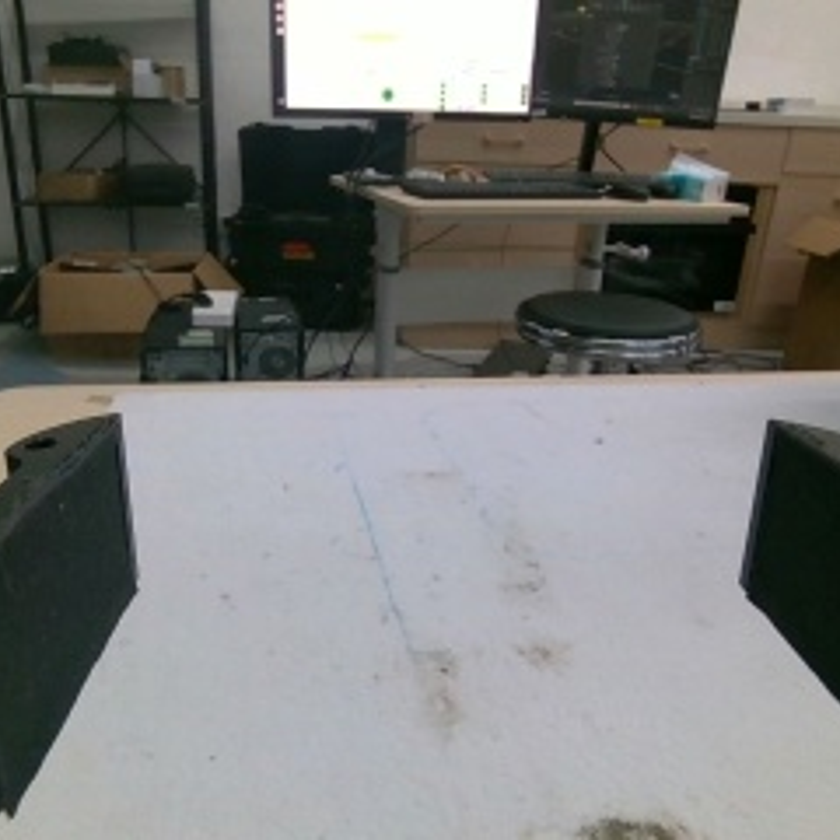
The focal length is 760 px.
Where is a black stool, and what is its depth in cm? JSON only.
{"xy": [628, 330], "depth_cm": 124.2}
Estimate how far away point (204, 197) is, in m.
3.106
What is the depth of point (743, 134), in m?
2.620
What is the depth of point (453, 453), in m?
0.403
